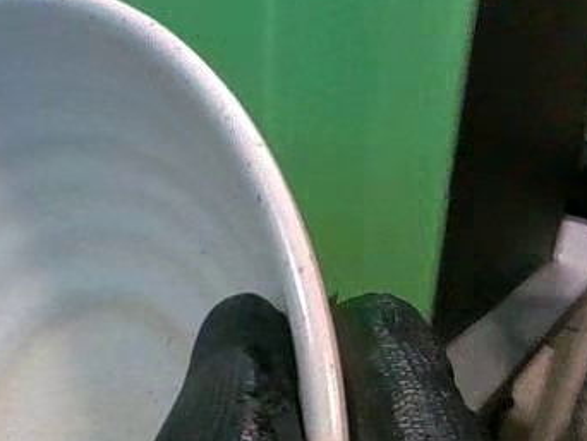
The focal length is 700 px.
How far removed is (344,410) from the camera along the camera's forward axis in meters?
0.068

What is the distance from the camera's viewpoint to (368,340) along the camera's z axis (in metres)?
0.074

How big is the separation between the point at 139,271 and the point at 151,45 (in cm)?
4.8

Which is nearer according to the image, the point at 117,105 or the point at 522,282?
the point at 117,105

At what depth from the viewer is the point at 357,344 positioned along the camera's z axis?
0.243 feet

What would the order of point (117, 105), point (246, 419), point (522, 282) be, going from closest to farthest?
point (246, 419)
point (117, 105)
point (522, 282)

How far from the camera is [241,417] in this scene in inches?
2.50

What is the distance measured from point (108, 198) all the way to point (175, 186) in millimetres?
18

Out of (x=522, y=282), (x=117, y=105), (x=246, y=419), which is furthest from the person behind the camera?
(x=522, y=282)

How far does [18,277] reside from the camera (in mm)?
141

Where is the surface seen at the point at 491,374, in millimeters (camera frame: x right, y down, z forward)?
(114, 89, 400)

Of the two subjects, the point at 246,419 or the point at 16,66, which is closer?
the point at 246,419

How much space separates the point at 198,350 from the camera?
78 millimetres

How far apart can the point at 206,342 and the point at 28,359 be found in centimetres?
7.8

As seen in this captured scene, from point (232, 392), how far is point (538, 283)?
471 mm

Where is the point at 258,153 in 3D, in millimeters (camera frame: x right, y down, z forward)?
(-4, -7, 80)

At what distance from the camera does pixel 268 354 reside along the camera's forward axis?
7.3cm

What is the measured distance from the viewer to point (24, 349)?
140mm

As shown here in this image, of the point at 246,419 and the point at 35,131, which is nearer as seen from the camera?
the point at 246,419

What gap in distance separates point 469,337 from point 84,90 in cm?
35.0

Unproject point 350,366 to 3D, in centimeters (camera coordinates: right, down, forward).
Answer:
(0.6, 1.5, 7.2)

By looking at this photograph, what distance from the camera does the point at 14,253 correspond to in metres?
0.140
